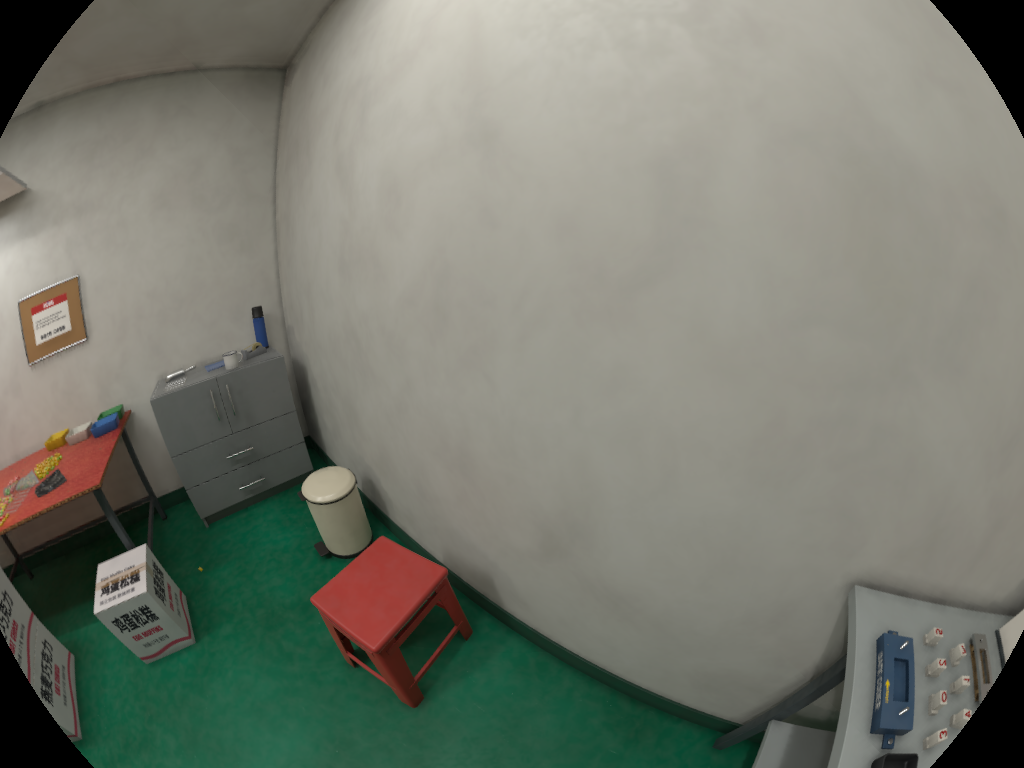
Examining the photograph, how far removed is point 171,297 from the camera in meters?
1.203

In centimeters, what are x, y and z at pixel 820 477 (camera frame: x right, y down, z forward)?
(44.4, 13.5, 33.7)

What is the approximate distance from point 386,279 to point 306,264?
788 mm

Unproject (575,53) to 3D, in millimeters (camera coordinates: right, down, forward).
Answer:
(105, -547, 371)

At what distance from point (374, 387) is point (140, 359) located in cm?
163.9

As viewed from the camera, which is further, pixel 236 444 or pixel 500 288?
pixel 236 444

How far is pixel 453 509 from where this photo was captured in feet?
3.296

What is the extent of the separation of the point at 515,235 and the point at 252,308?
1838mm

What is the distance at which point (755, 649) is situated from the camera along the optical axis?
0.441 metres

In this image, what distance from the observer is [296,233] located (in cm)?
135.1

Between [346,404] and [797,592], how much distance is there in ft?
5.271

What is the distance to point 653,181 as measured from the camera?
1.287 feet

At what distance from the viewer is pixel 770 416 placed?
379mm

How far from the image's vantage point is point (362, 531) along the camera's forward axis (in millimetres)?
1333

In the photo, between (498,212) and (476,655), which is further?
(476,655)

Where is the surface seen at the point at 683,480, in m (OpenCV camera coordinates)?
(0.280, 0.157, 0.495)

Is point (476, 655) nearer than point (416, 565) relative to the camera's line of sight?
No

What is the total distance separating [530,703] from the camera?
747 mm

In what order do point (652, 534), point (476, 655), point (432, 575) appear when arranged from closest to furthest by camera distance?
1. point (652, 534)
2. point (432, 575)
3. point (476, 655)

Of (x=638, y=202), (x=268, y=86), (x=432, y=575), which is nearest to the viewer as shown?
(x=638, y=202)

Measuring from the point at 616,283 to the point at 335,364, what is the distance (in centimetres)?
125.2

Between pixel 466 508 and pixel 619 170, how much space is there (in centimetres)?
90.9

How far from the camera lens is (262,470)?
5.009ft
